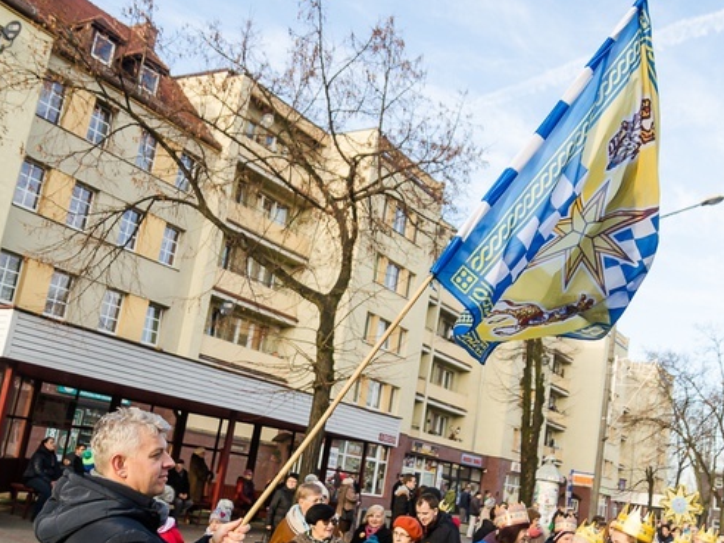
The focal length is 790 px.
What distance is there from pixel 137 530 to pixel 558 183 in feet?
15.4

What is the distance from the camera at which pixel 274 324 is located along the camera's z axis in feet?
133

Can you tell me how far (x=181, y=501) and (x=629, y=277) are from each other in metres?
13.4

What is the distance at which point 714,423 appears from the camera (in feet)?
115

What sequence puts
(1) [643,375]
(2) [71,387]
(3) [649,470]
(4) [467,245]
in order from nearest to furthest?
(4) [467,245]
(2) [71,387]
(3) [649,470]
(1) [643,375]

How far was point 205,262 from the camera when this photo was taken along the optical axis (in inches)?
1381

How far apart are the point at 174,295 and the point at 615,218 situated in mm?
29053

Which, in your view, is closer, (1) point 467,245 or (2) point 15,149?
(1) point 467,245

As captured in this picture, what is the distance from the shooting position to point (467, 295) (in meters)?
6.20

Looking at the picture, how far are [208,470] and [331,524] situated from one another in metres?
15.5

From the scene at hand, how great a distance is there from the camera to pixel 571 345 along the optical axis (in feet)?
215

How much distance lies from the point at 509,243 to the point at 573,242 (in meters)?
0.77

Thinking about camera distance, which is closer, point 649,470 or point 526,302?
point 526,302

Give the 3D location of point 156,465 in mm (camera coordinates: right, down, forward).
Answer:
(-804, 764, 3103)

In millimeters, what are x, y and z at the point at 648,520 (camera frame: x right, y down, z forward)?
(1800, 1563, 4818)

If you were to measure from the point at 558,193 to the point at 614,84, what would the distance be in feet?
3.94

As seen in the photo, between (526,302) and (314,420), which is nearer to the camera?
(526,302)

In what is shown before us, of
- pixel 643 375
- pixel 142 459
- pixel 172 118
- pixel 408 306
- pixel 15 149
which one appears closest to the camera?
pixel 142 459

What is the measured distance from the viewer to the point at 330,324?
13.3 metres

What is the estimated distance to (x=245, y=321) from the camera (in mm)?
38505

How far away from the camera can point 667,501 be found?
17.9 m

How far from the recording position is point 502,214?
6300mm

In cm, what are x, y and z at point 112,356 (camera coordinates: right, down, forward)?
(-503, 174, 1613)
